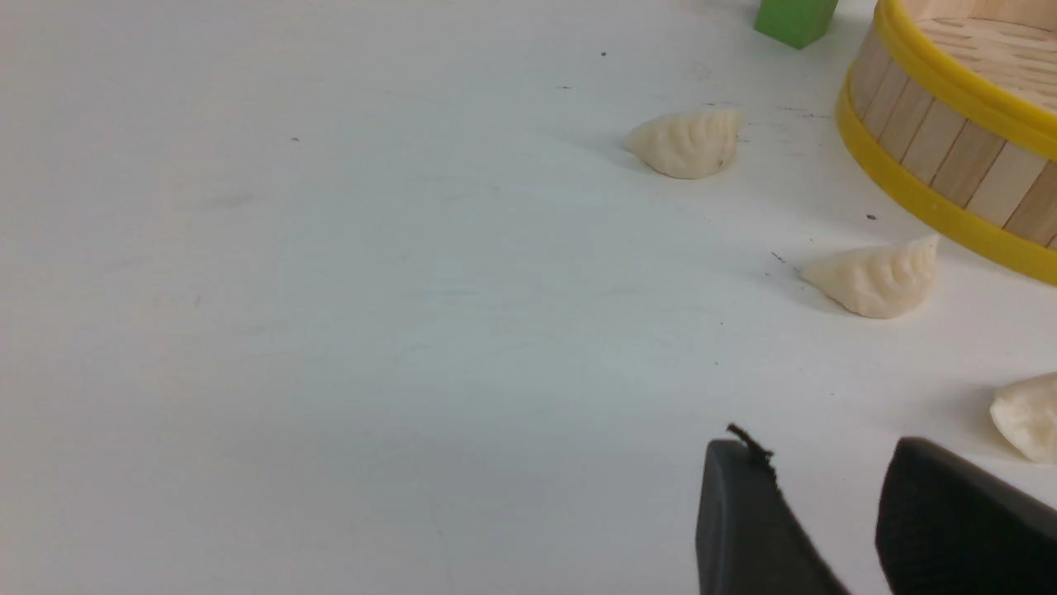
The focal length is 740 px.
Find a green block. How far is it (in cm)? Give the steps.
Position in the image: (790, 27)
Opposite edges: (755, 24), (829, 24)
Apparent span = 829 - 755 = 74 px
Actual span ~ 4.4 cm
Depth = focal length * actual span / apparent span = 740 * 4.4 / 74 = 44.0 cm
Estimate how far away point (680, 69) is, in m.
0.432
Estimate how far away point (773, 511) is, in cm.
9.0
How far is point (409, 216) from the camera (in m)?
0.312
